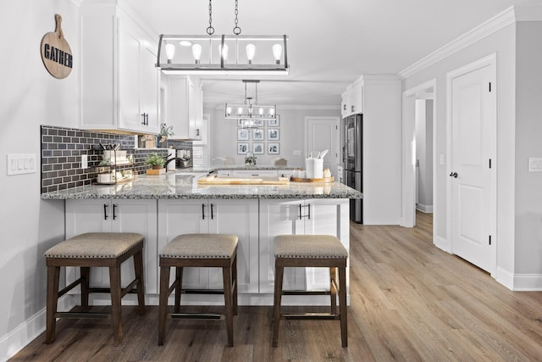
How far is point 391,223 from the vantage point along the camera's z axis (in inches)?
249

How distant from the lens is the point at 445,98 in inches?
182

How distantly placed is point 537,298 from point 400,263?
1.26 m

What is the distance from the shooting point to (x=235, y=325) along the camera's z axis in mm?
2615

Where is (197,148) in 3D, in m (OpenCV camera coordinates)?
(-1.68, -0.74, 8.97)

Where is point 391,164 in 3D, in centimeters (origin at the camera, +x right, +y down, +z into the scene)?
(196, -26, 632)

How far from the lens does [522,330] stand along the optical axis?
256 centimetres

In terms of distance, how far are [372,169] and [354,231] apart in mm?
1089

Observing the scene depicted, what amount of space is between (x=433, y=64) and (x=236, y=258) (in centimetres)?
384

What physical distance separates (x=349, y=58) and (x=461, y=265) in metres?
2.89

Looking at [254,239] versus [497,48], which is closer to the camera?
[254,239]

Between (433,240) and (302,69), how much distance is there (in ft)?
9.76

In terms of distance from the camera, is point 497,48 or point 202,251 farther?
point 497,48

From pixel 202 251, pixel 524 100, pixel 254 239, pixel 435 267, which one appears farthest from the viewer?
pixel 435 267

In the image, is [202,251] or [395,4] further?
[395,4]

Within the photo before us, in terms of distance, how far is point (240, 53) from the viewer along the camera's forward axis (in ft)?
15.9

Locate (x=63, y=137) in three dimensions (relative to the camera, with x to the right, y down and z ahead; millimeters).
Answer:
(-1509, -315, 2842)

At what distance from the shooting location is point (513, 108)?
11.1 ft

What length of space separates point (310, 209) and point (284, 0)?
171 centimetres

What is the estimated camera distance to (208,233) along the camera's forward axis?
109 inches

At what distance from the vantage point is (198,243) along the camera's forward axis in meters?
2.38

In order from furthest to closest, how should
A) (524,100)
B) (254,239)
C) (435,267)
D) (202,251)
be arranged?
(435,267)
(524,100)
(254,239)
(202,251)

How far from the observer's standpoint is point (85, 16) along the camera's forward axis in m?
2.98
